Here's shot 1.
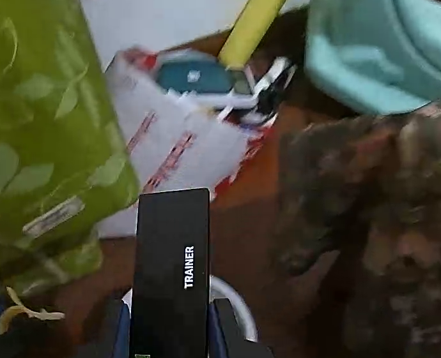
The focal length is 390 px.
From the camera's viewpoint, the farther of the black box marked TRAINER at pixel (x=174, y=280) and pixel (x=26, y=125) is pixel (x=26, y=125).
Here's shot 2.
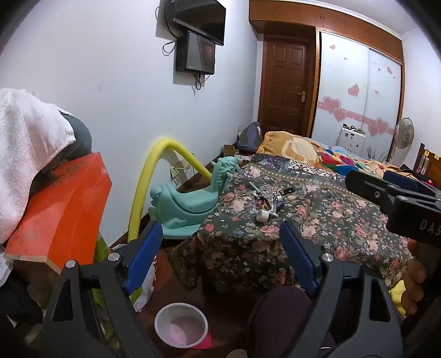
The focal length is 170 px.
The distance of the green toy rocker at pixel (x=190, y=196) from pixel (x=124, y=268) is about 95 centimetres.
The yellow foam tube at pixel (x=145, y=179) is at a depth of 91 centimetres.
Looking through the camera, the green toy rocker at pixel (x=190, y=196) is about 101 centimetres away.
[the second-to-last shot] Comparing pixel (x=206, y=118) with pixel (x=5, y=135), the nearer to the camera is pixel (x=5, y=135).
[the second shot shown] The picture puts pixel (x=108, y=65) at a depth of 50 centimetres.
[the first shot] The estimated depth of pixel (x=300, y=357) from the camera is 60 centimetres.
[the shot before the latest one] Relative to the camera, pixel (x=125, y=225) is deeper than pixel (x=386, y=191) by 43 centimetres.
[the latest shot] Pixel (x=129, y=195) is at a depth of 86 centimetres.
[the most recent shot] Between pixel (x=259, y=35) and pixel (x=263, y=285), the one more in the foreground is pixel (x=263, y=285).
